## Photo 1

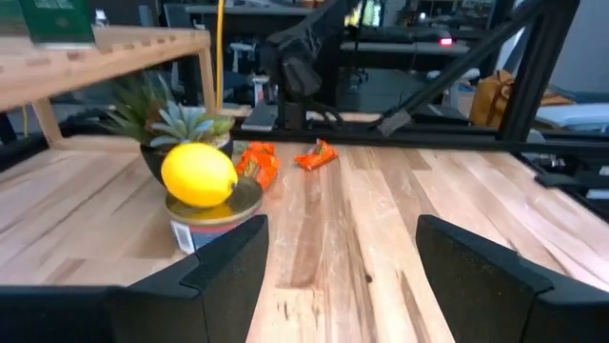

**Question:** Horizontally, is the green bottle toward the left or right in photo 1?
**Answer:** left

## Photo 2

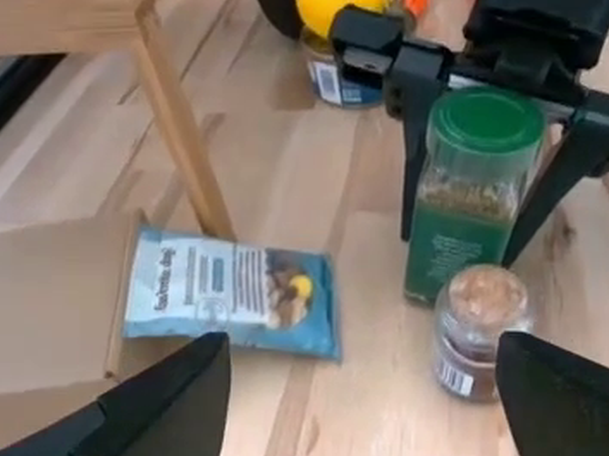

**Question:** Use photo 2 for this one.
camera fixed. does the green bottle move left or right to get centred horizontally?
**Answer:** left

